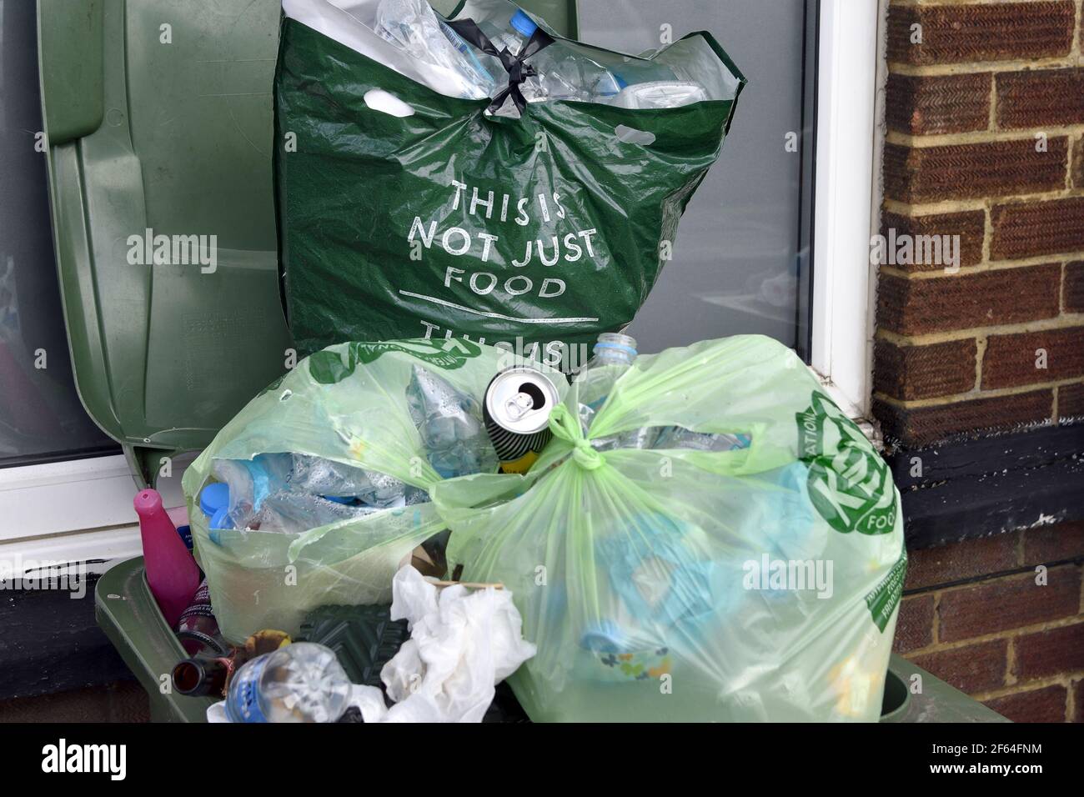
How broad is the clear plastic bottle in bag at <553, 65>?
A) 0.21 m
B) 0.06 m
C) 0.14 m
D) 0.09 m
B
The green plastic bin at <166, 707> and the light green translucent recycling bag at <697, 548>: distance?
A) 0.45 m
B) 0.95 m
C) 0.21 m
A
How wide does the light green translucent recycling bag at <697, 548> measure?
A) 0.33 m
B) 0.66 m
A
